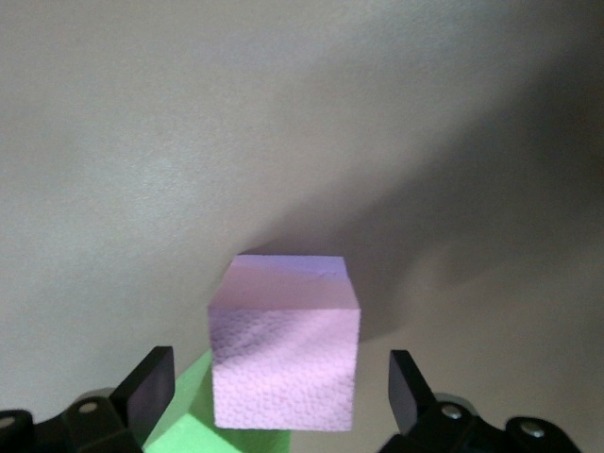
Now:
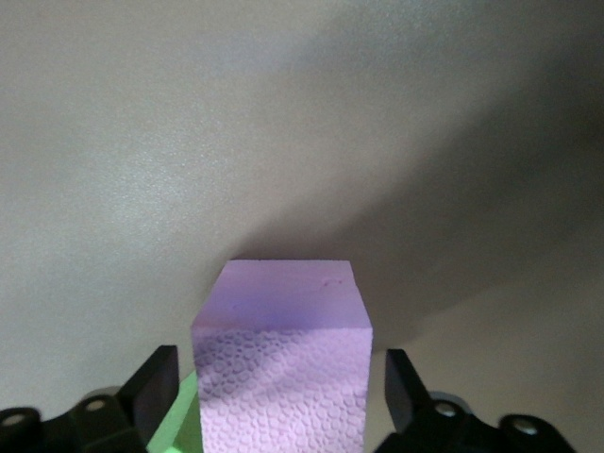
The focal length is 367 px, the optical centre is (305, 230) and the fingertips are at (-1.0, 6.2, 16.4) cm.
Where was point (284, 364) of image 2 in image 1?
[285, 339]
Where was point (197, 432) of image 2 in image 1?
[210, 400]
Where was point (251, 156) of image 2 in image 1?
[258, 162]
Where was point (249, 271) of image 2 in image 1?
[255, 264]
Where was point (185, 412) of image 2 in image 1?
[199, 384]
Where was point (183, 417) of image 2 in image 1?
[197, 389]
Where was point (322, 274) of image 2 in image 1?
[319, 267]
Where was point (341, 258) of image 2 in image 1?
[335, 254]
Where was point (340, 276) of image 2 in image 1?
[334, 269]
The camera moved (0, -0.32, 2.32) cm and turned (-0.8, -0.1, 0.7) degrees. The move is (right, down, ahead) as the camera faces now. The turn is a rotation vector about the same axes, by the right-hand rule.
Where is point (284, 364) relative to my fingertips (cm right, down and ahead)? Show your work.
Same point in image 1: (285, 339)
Lens distortion: small
Corrected for the turn = (285, 339) rotated by (0.8, 0.1, -0.7) degrees = (287, 334)
Shift in y = 334 - 364 = -30 px
Pixels from centre = 334 - 230 = 104 px
Depth = (focal length × move down - pixels from centre × move ahead) / shift = (367 × (-0.32) - 104 × 2.32) / (-30) = (-117.44 - 241.28) / (-30) = -358.72 / (-30) = 12.0 cm
Right of the camera = (x - centre x) × depth / focal length = (284 - 305) × 12.0 / 367 = -0.7 cm
Down from the camera = (y - centre y) × depth / focal length = (364 - 230) × 12.0 / 367 = 4.4 cm
Offset = (right, down, depth) - fingertips = (-0.7, 4.4, 12.0) - (-1.0, 6.2, 16.4) = (0.3, -1.8, -4.4) cm
Would closing now pinch that exact spot? no
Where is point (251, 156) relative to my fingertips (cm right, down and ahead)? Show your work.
Same point in image 1: (258, 162)
Lens distortion: small
Corrected for the turn = (258, 162) rotated by (0.8, 0.1, -0.7) degrees = (258, 157)
Shift in x = 258 - 251 = 7 px, too small to triangulate
Depth by eye ≈ 16.6 cm
Right of the camera = (x - centre x) × depth / focal length = (251 - 305) × 16.6 / 367 = -2.4 cm
Down from the camera = (y - centre y) × depth / focal length = (156 - 230) × 16.6 / 367 = -3.3 cm
Offset = (right, down, depth) - fingertips = (-2.4, -3.3, 16.6) - (-1.0, 6.2, 16.4) = (-1.4, -9.5, 0.2) cm
Would closing now pinch that exact spot? no
